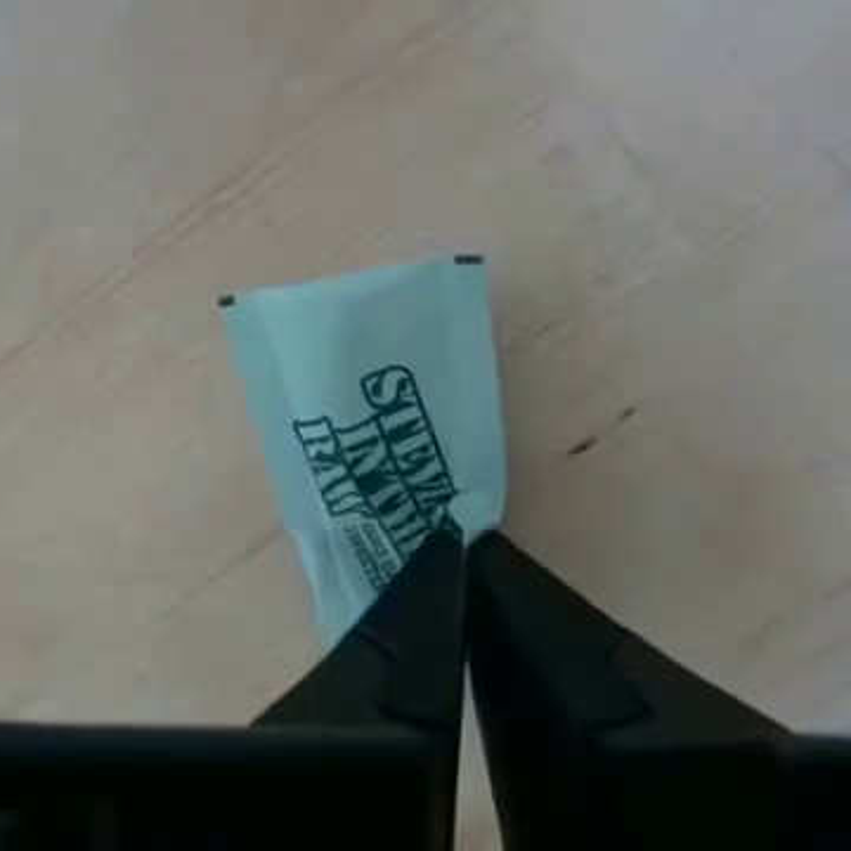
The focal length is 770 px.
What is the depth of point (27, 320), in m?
0.108
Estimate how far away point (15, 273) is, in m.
0.108
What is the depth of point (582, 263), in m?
0.096
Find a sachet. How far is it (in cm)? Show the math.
Position in the image: (372, 426)
Endpoints: (271, 471), (501, 431)
Apparent size = sqrt((501 - 271)^2 + (471 - 431)^2) = 233 px
Actual size ≈ 3.0 cm
Distance from the camera = focal length * actual size / apparent size = 770 * 3.0 / 233 = 9.9 cm
